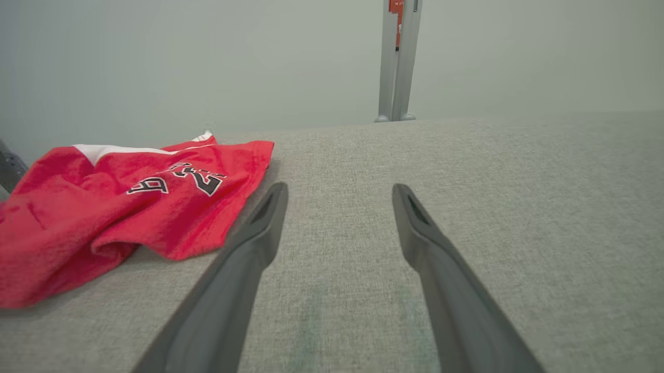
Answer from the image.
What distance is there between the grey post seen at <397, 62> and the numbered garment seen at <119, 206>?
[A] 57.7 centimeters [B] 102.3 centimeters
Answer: A
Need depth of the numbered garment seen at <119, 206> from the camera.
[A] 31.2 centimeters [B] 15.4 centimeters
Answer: B
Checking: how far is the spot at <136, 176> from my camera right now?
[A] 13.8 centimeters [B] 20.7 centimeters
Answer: B
